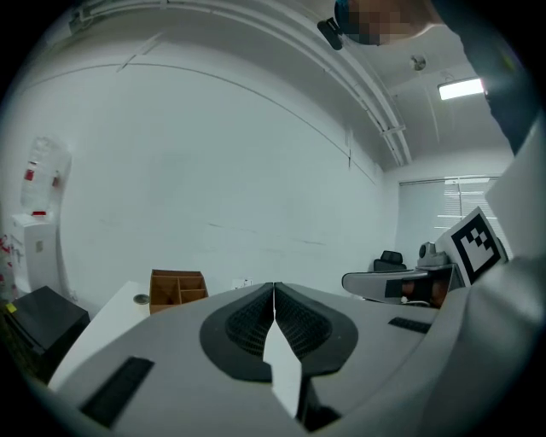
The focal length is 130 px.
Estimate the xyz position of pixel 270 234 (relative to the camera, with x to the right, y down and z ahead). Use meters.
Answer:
(-0.025, 0.108, 0.872)

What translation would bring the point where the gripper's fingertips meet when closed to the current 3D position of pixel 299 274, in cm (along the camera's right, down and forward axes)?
(20.1, 40.7, 89.0)

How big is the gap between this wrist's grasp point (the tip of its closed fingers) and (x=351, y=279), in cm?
8.8

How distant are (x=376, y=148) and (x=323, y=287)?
100.44 inches

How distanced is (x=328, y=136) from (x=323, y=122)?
0.178 meters

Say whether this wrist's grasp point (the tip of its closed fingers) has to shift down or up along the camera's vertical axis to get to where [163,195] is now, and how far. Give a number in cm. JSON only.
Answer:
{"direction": "up", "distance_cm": 17.6}

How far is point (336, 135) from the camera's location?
1256 mm

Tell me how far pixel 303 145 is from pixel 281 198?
1.728ft

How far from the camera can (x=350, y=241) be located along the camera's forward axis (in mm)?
1349

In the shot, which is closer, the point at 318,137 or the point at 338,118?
the point at 318,137

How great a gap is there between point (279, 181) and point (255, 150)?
0.883 feet

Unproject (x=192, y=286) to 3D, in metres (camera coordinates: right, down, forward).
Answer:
(-0.312, 0.261, 0.414)

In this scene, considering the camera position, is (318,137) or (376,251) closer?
(318,137)

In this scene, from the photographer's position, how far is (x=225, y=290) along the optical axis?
72.7 cm

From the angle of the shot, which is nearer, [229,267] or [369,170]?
[229,267]

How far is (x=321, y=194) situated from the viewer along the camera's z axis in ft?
3.610

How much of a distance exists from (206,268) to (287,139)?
1074mm

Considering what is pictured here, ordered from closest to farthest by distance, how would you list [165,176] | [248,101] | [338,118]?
1. [165,176]
2. [248,101]
3. [338,118]

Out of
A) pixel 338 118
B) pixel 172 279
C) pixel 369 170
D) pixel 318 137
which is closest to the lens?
pixel 172 279

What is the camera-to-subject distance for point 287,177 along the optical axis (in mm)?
931

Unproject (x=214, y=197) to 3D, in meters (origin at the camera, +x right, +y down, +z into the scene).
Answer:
(-0.340, -0.121, 0.699)

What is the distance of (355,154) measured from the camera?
142.2 centimetres

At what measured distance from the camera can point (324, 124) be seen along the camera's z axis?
115.9cm

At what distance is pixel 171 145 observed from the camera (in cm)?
56.3

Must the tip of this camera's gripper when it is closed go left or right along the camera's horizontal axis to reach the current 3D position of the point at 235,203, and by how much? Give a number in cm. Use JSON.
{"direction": "left", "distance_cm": 24.1}

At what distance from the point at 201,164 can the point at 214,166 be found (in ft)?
0.248

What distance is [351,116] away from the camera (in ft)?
4.886
